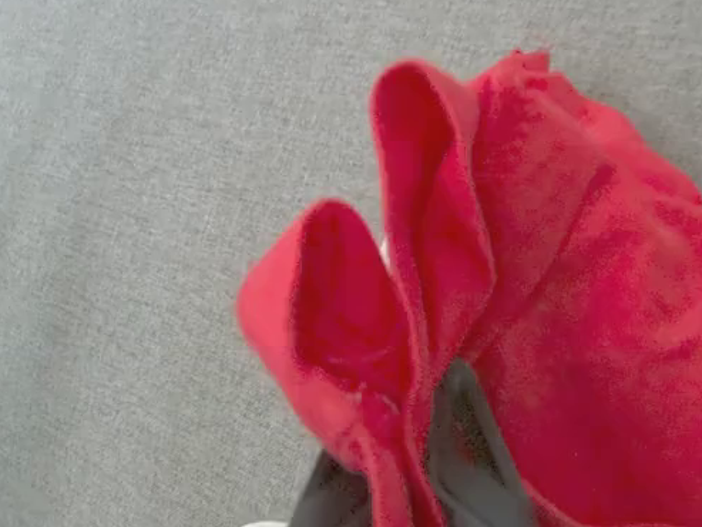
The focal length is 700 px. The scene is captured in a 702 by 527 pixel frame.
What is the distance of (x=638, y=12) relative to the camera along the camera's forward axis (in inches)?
7.71

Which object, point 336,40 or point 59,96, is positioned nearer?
point 336,40

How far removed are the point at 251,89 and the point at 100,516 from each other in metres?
0.163

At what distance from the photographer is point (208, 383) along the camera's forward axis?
23.7 cm

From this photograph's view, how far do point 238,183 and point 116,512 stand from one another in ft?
0.406

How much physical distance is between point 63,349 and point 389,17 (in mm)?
175

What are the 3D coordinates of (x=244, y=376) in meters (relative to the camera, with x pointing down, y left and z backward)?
(0.037, 0.034, -0.230)

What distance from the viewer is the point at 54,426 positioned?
0.278 meters

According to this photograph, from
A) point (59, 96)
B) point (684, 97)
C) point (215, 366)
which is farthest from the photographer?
point (59, 96)

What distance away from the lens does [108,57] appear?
0.308m

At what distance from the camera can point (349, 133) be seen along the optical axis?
23.1cm

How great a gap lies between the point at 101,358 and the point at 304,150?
0.110 metres

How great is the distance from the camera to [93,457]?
10.36 inches

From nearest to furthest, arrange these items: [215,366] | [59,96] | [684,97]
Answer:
[684,97] < [215,366] < [59,96]

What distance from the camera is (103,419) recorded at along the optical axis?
0.262 meters

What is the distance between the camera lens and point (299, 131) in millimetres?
241

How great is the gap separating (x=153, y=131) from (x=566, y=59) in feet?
0.518

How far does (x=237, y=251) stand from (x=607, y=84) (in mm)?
128

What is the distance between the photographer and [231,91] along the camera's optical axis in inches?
10.37

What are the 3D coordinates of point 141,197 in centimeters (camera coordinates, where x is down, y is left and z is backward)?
(-2.5, 7.8, -27.2)

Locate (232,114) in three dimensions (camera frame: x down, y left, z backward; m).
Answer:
(-0.053, 0.042, -0.260)
